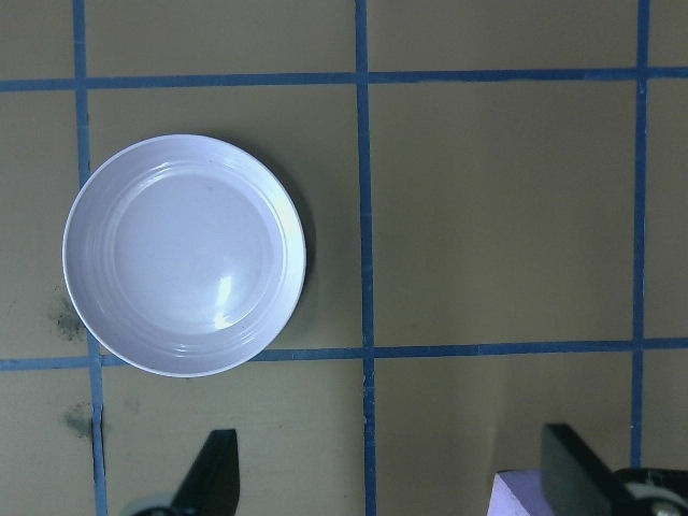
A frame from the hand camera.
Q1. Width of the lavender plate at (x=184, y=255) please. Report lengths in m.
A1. 0.199 m

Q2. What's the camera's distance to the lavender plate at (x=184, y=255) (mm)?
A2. 431 mm

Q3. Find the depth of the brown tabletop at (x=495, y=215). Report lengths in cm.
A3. 43.5 cm

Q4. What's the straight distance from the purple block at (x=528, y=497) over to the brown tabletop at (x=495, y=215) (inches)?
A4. 9.2 in

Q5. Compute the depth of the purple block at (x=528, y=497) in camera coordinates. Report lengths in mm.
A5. 401 mm

